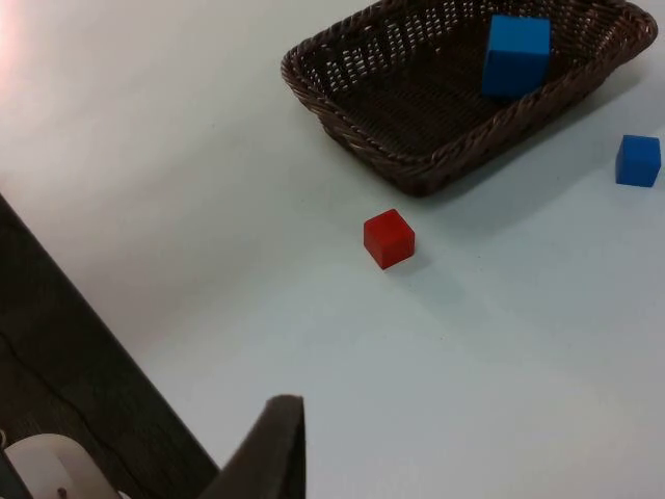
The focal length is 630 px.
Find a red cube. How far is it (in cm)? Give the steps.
Location: (389, 238)
Edge pixels: (377, 215), (400, 261)
Span in pixels = sqrt((400 - 377)^2 + (261 - 215)^2) = 51 px
True span ≈ 4.0 cm
Depth = focal length * true span / span in pixels = 630 * 4.0 / 51 = 49.4 cm
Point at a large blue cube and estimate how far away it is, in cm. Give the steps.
Location: (515, 56)
Edge pixels: (486, 53), (548, 61)
Span in pixels = sqrt((548 - 486)^2 + (61 - 53)^2) = 63 px
True span ≈ 5.1 cm
Depth = focal length * true span / span in pixels = 630 * 5.1 / 63 = 51.0 cm
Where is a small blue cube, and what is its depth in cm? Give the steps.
Location: (636, 160)
Edge pixels: (635, 185), (642, 136)
Span in pixels = sqrt((642 - 635)^2 + (185 - 136)^2) = 49 px
True span ≈ 4.0 cm
Depth = focal length * true span / span in pixels = 630 * 4.0 / 49 = 51.4 cm
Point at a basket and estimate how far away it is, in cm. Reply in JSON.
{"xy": [344, 120], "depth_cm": 50.9}
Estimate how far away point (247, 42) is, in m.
0.689
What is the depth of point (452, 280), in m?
0.476
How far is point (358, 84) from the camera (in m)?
0.600
